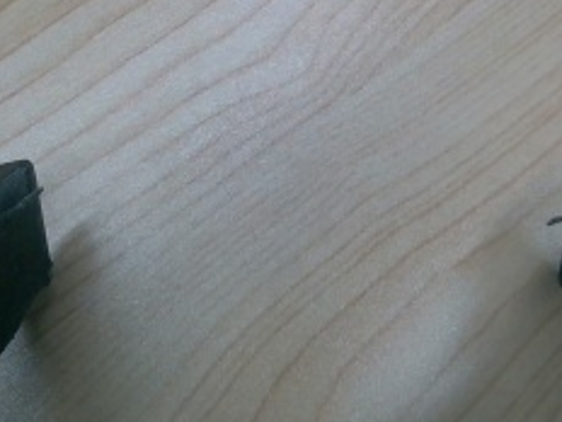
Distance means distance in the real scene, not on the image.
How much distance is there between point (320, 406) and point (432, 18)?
0.09m

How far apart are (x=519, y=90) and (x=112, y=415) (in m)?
0.10

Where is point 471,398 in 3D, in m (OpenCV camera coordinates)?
(0.032, 0.032, 0.092)

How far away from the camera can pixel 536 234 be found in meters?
0.10

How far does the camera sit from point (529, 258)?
10.1cm

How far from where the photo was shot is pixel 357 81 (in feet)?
0.37

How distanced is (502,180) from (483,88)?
0.071 feet

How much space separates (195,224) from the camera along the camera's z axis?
102 mm

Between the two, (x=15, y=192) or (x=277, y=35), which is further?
(x=277, y=35)

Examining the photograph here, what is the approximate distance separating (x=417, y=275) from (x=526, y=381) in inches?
1.00

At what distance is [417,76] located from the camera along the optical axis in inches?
4.50

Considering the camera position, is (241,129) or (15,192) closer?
(15,192)

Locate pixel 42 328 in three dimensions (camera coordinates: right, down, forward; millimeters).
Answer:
(-43, 21, 95)

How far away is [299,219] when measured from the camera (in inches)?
4.04

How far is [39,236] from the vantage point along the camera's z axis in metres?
0.08

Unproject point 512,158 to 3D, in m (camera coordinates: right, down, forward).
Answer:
(0.047, -0.011, 0.108)

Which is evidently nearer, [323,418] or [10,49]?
[323,418]

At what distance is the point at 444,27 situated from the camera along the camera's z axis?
118 mm

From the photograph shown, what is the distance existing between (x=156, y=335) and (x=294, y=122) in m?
0.05

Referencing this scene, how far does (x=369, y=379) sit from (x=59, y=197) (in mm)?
68

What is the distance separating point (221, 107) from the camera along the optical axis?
0.11m
